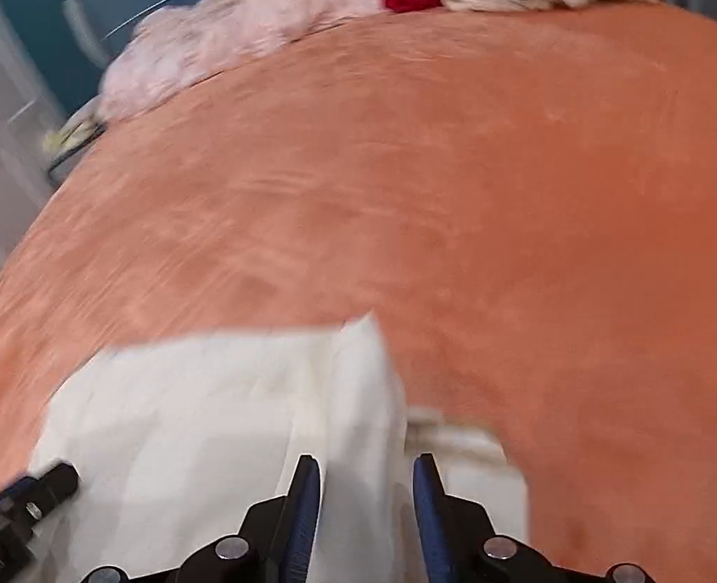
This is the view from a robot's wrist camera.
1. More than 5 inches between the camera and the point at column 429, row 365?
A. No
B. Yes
B.
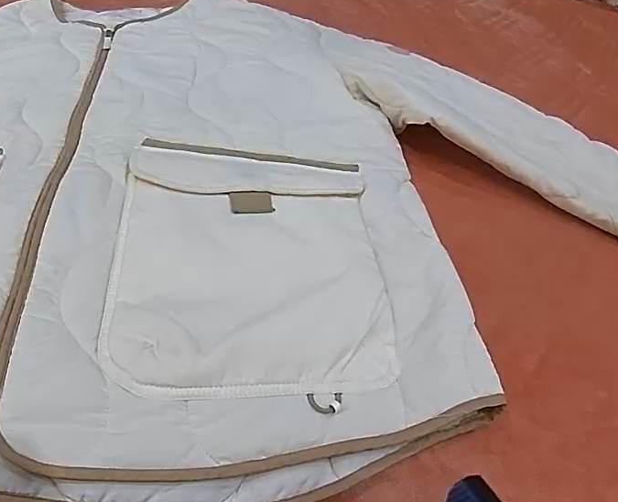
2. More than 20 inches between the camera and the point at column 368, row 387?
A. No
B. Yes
A.
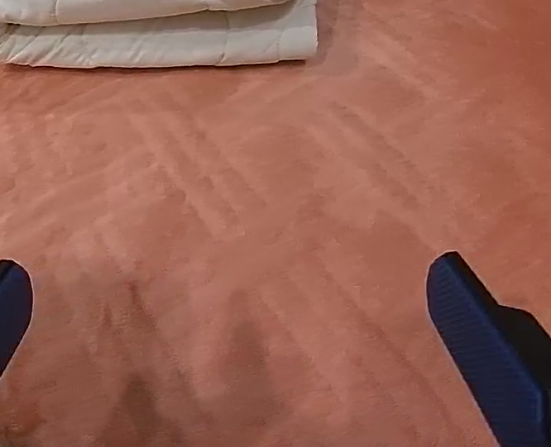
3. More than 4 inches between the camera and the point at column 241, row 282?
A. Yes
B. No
A.
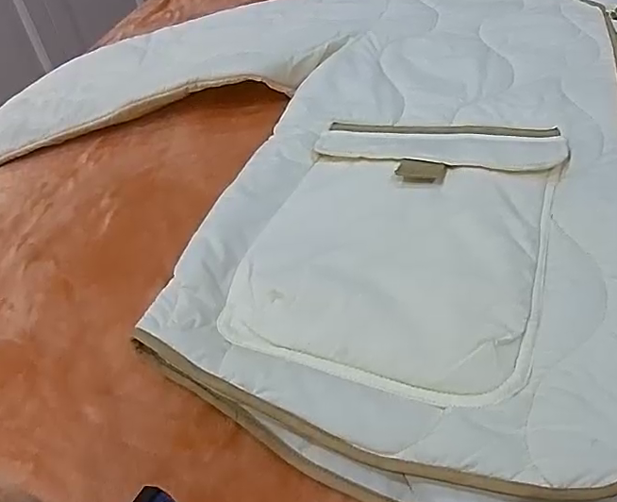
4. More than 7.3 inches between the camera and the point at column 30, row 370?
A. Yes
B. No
A.
